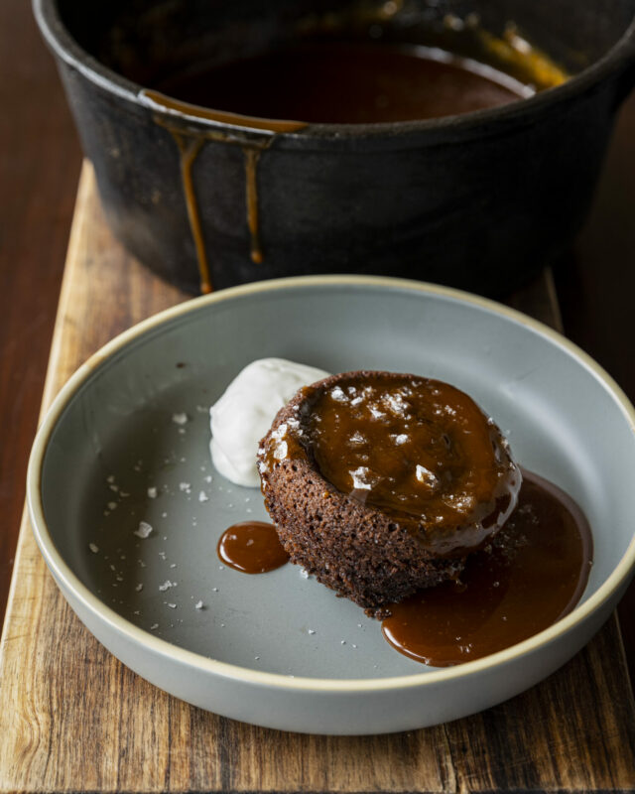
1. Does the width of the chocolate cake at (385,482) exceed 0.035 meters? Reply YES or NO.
YES.
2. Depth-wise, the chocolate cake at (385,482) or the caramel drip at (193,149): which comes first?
chocolate cake
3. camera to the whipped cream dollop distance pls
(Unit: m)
0.426
